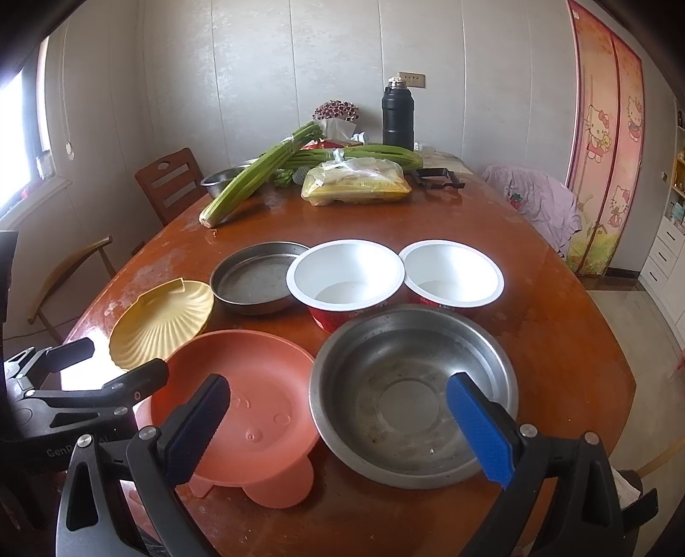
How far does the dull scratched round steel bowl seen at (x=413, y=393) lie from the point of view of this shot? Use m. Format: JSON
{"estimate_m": 0.200}
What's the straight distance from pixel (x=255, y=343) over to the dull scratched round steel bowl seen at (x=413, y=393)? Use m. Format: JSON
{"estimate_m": 0.142}
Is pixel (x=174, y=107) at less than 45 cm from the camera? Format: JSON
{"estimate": false}
